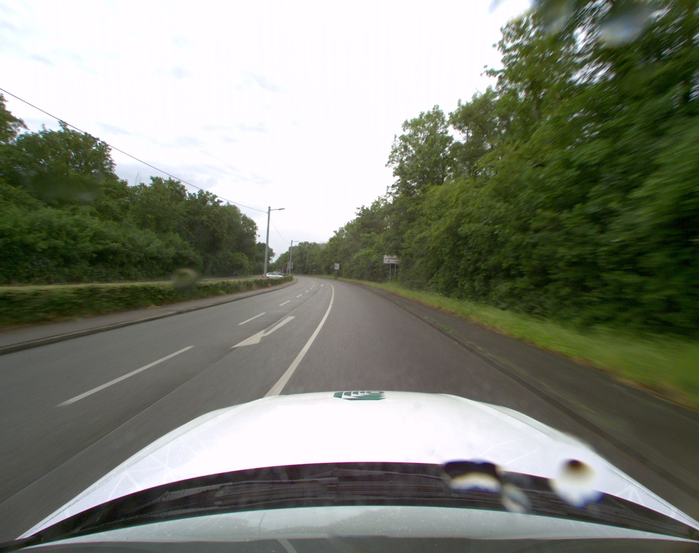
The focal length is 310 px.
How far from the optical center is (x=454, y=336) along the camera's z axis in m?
7.17

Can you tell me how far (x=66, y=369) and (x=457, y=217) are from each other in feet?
43.9

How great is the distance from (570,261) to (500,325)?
2.90 m

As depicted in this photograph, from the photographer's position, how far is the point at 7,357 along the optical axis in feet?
19.3

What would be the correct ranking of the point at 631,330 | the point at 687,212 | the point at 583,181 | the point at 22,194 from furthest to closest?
the point at 22,194 → the point at 583,181 → the point at 631,330 → the point at 687,212

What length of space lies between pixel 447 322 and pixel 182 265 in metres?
52.2

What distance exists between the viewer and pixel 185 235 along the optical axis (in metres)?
55.6

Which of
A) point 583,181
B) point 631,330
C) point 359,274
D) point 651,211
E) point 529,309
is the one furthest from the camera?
point 359,274

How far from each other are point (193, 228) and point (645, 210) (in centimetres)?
6666

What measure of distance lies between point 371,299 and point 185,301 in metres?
10.5

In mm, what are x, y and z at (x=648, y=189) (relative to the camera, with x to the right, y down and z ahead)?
(5555, -1596, 5640)

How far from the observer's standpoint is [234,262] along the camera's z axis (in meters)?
73.5

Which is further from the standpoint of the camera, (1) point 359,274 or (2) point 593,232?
(1) point 359,274

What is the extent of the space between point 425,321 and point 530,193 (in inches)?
184

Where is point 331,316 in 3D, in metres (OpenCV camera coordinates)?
(-0.63, 1.45, 11.31)

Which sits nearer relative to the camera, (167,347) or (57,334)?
(167,347)

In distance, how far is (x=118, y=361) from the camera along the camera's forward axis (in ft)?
18.2

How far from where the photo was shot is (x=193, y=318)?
11057mm

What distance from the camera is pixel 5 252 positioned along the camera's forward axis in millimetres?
22701

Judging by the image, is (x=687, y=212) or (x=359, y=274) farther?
(x=359, y=274)

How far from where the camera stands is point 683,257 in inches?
203

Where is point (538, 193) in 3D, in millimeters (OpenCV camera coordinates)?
(5180, -2244, 8356)

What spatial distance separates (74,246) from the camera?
92.4 ft
